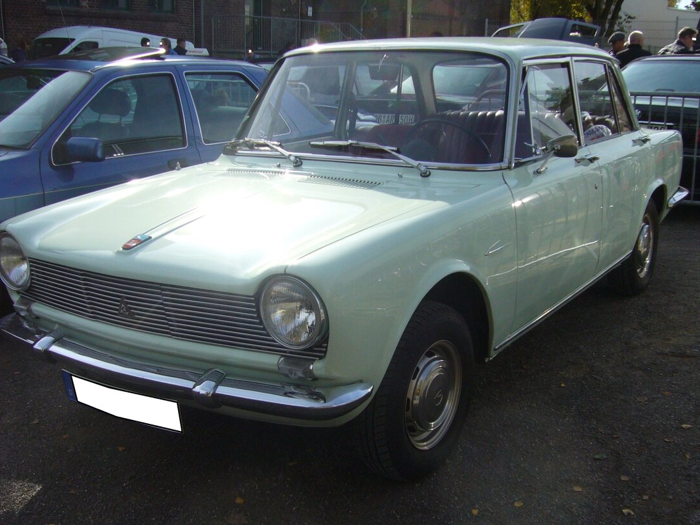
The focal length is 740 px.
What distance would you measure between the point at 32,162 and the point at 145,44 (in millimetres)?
11724

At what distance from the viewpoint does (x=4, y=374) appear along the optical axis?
4.09 meters

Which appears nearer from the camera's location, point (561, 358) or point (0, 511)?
point (0, 511)

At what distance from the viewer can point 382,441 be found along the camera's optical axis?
277 cm

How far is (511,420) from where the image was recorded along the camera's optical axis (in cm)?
359

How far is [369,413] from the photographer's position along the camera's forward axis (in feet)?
8.86

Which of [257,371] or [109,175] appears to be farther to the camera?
[109,175]

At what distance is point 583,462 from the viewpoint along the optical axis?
3.21 metres

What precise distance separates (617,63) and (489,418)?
2841 millimetres

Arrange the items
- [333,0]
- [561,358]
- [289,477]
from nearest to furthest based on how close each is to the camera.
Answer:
1. [289,477]
2. [561,358]
3. [333,0]

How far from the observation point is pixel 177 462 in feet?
10.5

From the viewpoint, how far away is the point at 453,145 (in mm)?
3558

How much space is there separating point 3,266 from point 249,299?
1.41 meters

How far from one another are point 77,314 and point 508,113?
214 cm

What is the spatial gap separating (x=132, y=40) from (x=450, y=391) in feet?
55.0

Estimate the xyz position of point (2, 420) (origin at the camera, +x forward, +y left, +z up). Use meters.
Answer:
(3.58, 1.70, -0.77)

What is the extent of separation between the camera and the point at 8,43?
17734mm

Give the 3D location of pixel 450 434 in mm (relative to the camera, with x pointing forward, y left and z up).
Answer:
(3166, -430, -736)

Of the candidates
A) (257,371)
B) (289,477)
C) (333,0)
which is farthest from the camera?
(333,0)

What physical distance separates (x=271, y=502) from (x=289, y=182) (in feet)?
4.88

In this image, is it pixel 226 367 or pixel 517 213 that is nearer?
pixel 226 367

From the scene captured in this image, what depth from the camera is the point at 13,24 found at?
58.5ft

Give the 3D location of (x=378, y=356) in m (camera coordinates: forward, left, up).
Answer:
(2.57, -0.10, -0.33)
